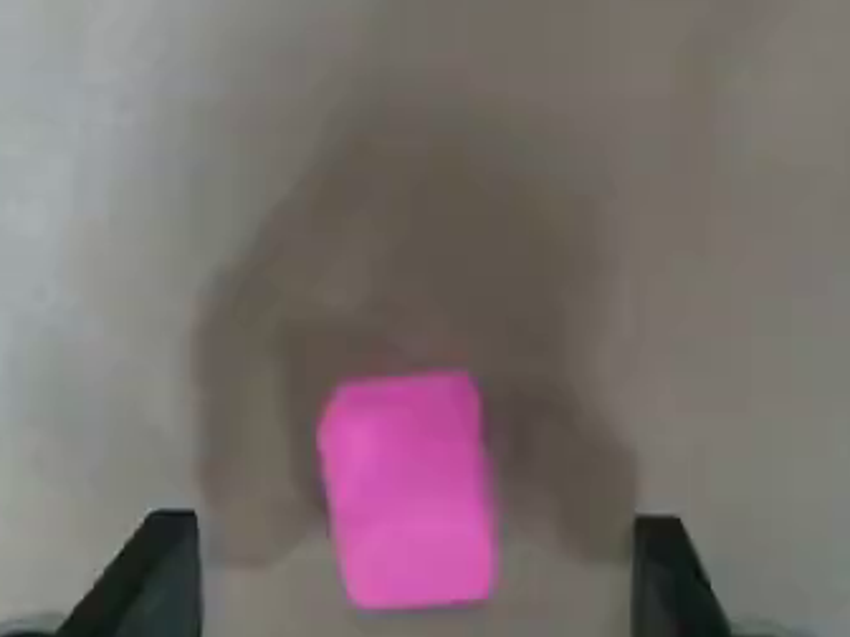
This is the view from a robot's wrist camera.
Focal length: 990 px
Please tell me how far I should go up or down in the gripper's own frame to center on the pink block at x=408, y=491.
up: 14 millimetres
